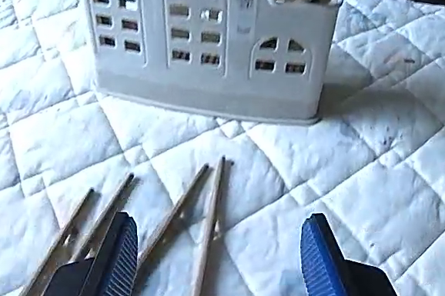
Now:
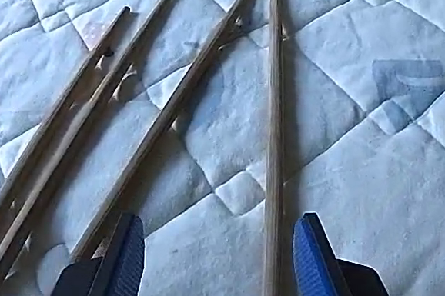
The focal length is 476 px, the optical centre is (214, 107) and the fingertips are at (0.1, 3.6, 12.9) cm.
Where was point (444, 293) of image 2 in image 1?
out of view
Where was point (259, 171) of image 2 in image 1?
out of view
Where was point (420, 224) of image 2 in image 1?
out of view
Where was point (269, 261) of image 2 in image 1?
out of view
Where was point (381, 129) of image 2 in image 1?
out of view
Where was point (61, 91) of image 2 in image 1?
[36, 264]
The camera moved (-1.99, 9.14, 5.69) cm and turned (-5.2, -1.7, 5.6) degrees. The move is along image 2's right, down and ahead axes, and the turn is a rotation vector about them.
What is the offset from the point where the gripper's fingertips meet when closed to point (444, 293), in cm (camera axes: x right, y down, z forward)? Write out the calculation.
In image 1: out of view, so can't triangulate
Estimated depth ≈ 14.4 cm
Right of the camera ≈ 8.1 cm
Down from the camera ≈ 6.5 cm
Offset = (right, down, depth) - fingertips = (8.1, 6.5, 14.4) - (0.1, 3.6, 12.9) = (8.0, 2.9, 1.5) cm
Between the fingers? no
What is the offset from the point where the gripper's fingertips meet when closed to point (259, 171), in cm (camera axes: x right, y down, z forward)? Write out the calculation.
In image 1: out of view, so can't triangulate
Estimated depth ≈ 18.9 cm
Right of the camera = (x - centre x) * depth / focal length = (259 - 214) * 18.9 / 476 = 1.8 cm
Down from the camera = (y - centre y) * depth / focal length = (171 - 107) * 18.9 / 476 = 2.5 cm
Offset = (right, down, depth) - fingertips = (1.8, 2.5, 18.9) - (0.1, 3.6, 12.9) = (1.7, -1.1, 6.0) cm
Between the fingers? no
